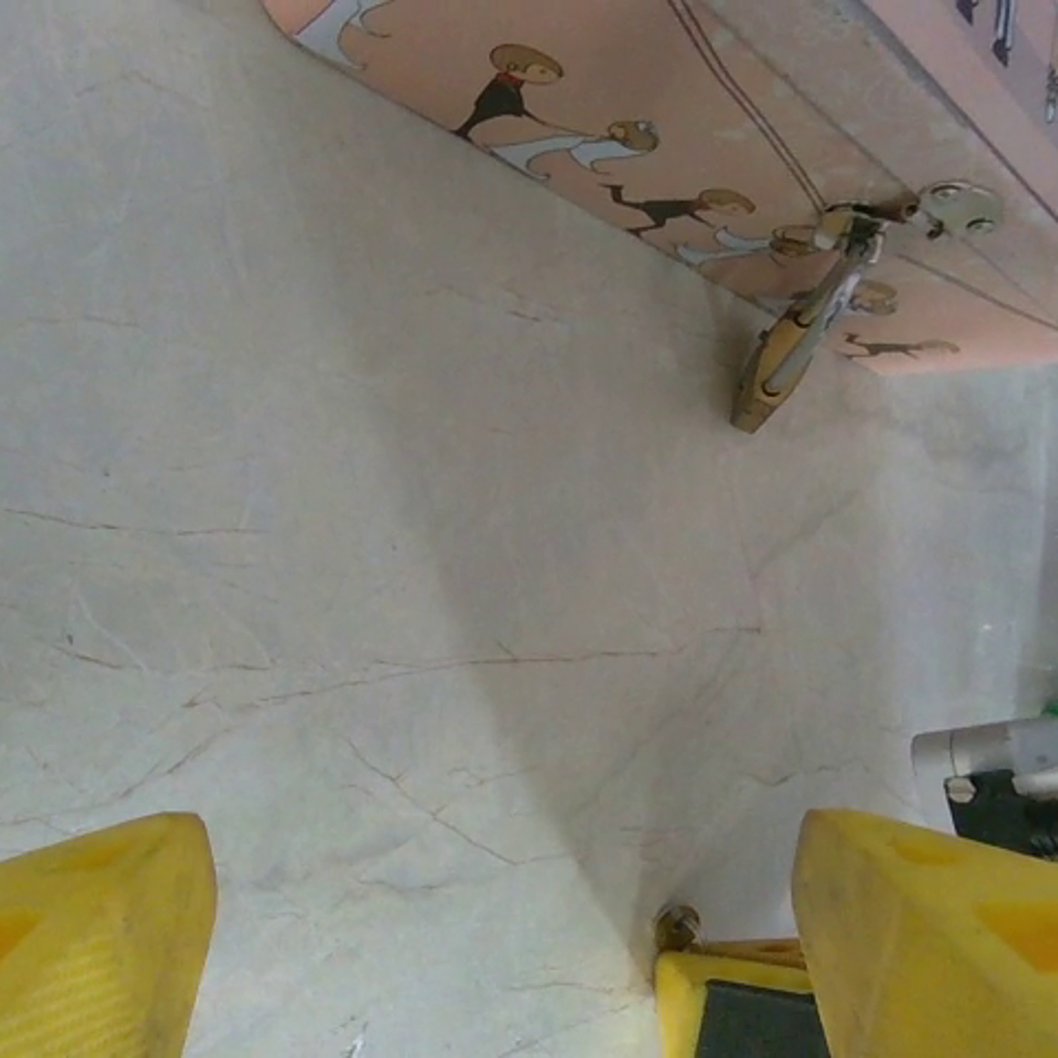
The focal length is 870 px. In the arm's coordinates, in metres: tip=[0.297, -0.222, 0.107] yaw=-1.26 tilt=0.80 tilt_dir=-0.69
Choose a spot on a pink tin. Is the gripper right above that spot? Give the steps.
Pink tin: pixel (684, 133)
Spot straight below the gripper: (190, 705)
Gap right in the image: about 0.079 m
Gap up in the image: about 0.107 m
Image right, in the arm's axes = (cos(yaw), sin(yaw)) = (cos(-1.26), sin(-1.26)) = (0.306, -0.952)
Image up, in the arm's axes = (-sin(yaw), cos(yaw)) = (0.952, 0.306)
Move = gap right * image right + gap up * image up = 0.079 * (0.306, -0.952) + 0.107 * (0.952, 0.306) = (0.126, -0.042) m
Goal = tip + move = (0.297, -0.222) + (0.126, -0.042) = (0.423, -0.264) m
Distance to move = sqrt(0.126^2 + (-0.042)^2) = 0.133 m
Lined up (within 0.02 m)? 0.133 >= 0.02, so no
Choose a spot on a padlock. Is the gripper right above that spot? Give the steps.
Padlock: pixel (783, 364)
Spot straight below the gripper: (190, 705)
Gap right in the image: about 0.134 m
Gap up in the image: about 0.069 m
Image right, in the arm's axes = (cos(yaw), sin(yaw)) = (cos(-1.26), sin(-1.26)) = (0.306, -0.952)
Image up, in the arm's axes = (-sin(yaw), cos(yaw)) = (0.952, 0.306)
Move = gap right * image right + gap up * image up = 0.134 * (0.306, -0.952) + 0.069 * (0.952, 0.306) = (0.107, -0.106) m
Goal = tip + move = (0.297, -0.222) + (0.107, -0.106) = (0.404, -0.328) m
Distance to move = sqrt(0.107^2 + (-0.106)^2) = 0.151 m
Lined up (within 0.02 m)? 0.151 >= 0.02, so no
